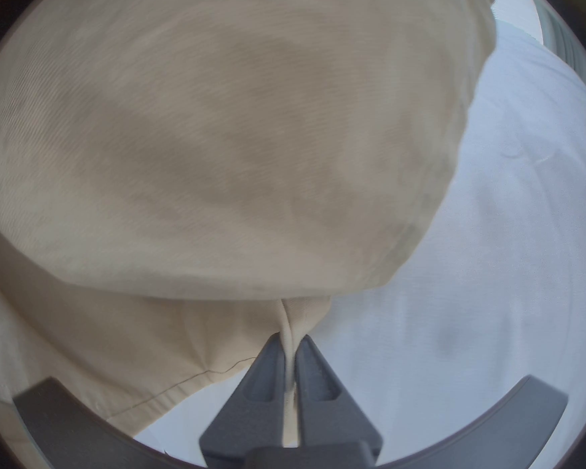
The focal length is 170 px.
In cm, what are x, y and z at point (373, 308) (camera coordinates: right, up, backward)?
(5.1, -4.6, -9.8)

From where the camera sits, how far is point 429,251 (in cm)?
9.1

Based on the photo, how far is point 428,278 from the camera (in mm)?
91

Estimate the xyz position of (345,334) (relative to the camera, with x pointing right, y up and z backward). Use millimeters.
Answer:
(35, -65, -101)

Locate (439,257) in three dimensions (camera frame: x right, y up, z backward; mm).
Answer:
(92, -13, -89)

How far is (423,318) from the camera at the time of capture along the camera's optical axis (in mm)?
89

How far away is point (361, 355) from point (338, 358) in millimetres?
16

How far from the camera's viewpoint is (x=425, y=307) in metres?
0.090

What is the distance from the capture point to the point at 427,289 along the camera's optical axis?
0.297ft

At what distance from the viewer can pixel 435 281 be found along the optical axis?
3.49 inches

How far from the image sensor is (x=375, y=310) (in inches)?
3.86

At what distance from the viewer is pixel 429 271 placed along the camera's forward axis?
91 mm

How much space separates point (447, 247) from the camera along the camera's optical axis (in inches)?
3.42
